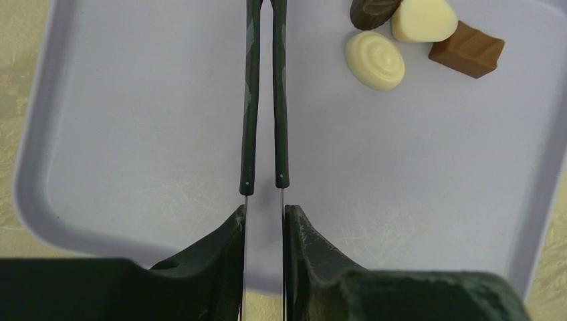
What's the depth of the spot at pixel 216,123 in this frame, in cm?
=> approx. 16.8 cm
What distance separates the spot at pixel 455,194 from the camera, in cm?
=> approx. 18.3 cm
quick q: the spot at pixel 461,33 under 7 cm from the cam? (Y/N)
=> N
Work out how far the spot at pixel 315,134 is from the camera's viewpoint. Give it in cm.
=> approx. 17.3 cm
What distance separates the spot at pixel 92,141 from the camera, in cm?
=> approx. 16.3 cm
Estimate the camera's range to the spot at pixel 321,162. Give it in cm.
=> approx. 17.5 cm
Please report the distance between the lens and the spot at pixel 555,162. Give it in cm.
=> approx. 18.2 cm
